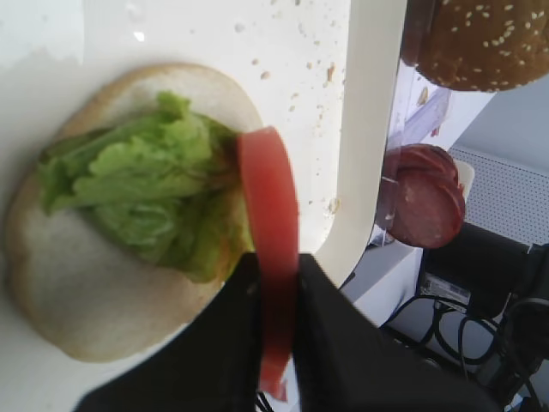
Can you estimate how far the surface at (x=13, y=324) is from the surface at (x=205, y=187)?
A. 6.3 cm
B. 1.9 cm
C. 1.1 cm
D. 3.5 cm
A.
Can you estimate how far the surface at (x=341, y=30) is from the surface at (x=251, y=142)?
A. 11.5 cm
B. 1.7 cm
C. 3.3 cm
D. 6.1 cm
A.
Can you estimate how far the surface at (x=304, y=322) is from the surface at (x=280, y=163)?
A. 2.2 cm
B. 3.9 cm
B.
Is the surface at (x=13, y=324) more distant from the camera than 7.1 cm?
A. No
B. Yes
B.
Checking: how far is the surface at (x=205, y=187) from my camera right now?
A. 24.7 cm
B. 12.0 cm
B.
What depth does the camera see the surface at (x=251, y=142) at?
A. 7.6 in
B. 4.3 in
B.
